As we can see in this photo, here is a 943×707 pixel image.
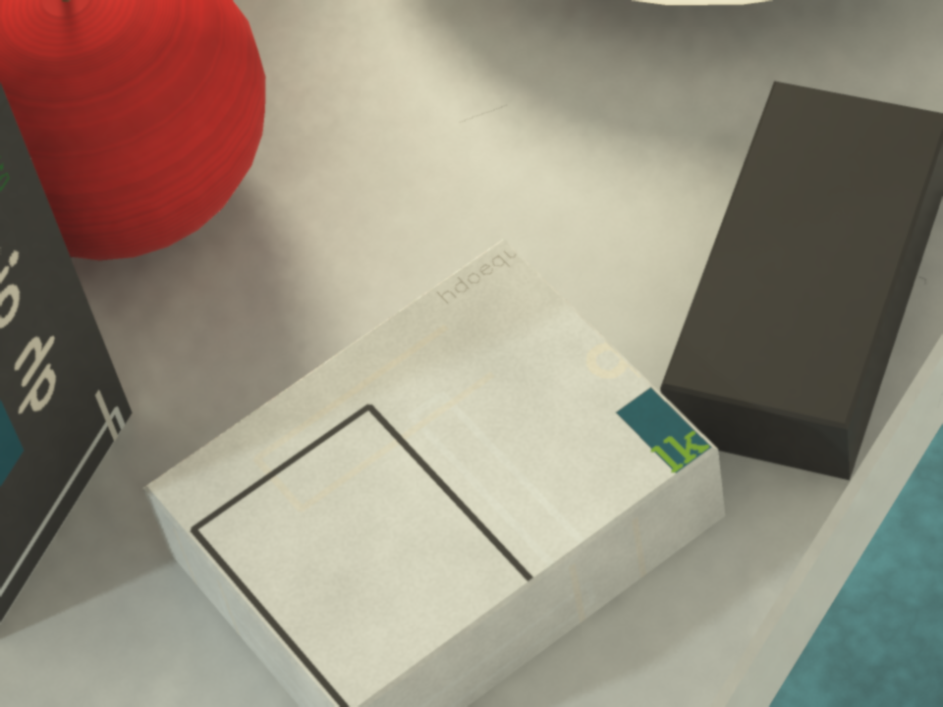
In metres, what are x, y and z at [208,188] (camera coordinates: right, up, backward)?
(-0.056, 0.035, -0.640)

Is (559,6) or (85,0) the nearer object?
(85,0)

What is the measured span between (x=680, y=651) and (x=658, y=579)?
0.017 metres

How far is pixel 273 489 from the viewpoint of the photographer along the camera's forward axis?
23.62 inches

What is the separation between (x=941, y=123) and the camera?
63.8cm

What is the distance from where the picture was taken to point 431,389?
1.997 feet

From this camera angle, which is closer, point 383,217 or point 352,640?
point 352,640

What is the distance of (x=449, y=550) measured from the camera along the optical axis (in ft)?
1.926

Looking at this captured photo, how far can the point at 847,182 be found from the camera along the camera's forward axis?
24.89 inches

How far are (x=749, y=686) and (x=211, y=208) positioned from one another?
155mm

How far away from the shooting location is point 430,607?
58.0cm

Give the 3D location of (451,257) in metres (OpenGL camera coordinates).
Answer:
(-0.004, 0.021, -0.660)

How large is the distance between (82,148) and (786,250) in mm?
147

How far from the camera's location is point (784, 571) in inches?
23.85

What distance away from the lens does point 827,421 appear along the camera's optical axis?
0.600m

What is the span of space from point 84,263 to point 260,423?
3.28 inches

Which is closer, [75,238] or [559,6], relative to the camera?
[75,238]
